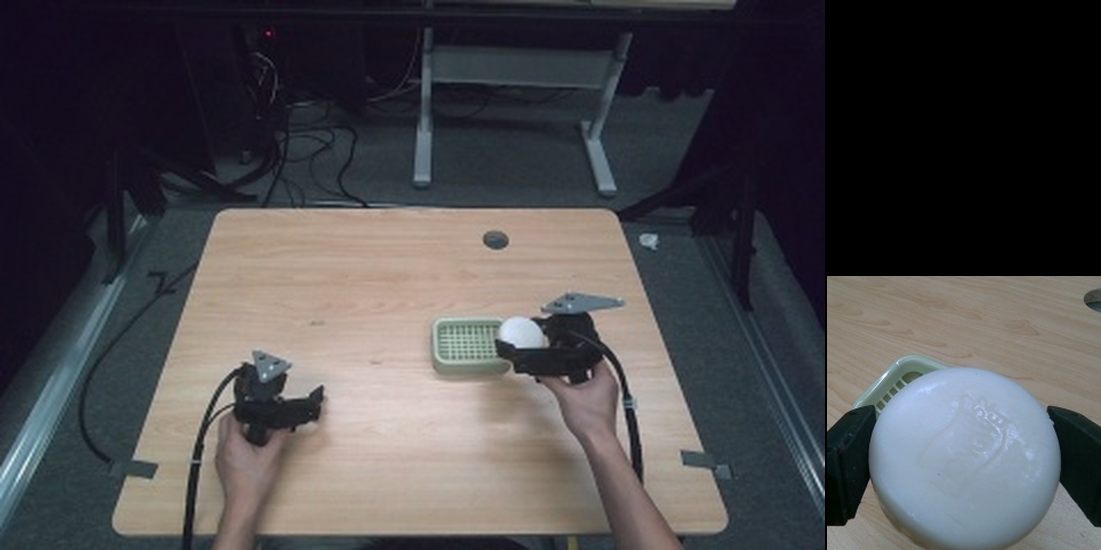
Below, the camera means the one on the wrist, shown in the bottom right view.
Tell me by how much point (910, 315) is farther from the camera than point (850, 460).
0.237 m
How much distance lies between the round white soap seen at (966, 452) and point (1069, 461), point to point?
0.037 m
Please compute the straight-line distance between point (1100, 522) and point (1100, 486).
0.011 m
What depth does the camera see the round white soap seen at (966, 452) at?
0.077 m
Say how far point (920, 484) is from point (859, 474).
0.021 m
